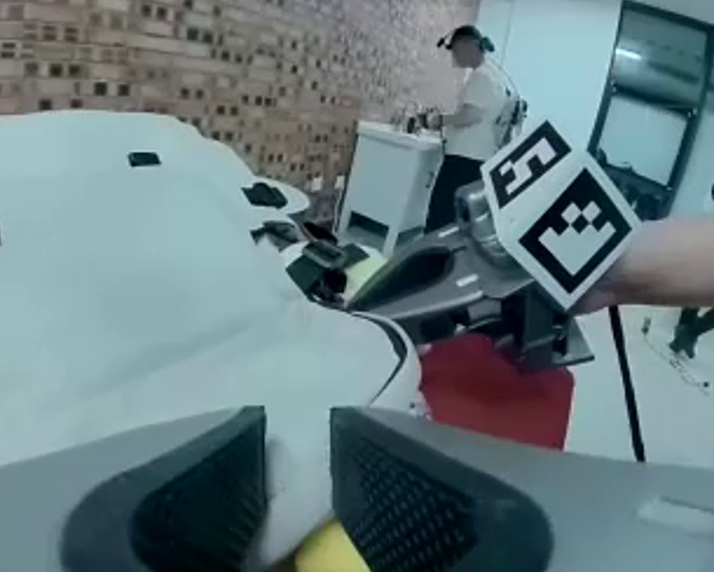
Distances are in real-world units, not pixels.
How far do you reckon the spot at [143, 38] is from the spot at [474, 343]?
Answer:
approx. 1391 millimeters
The spot at [474, 343] and the spot at [207, 38]: which one is nearer to the camera?
Answer:
the spot at [474, 343]
Report the depth value at the spot at [342, 198].
Answer:
approx. 2514 millimeters
distance camera the spot at [565, 48]
Answer:
approx. 2825 millimeters
Ranking the spot at [607, 97] and the spot at [29, 104] by distance from the camera, which comes out farther?
Answer:
the spot at [607, 97]
Judging from the image, how far is the spot at [342, 198] from the spot at [565, 48]?
Answer:
approx. 2728 millimeters
Determine the distance from the spot at [29, 104] to the spot at [607, 97].
Answer:
approx. 4285 millimeters
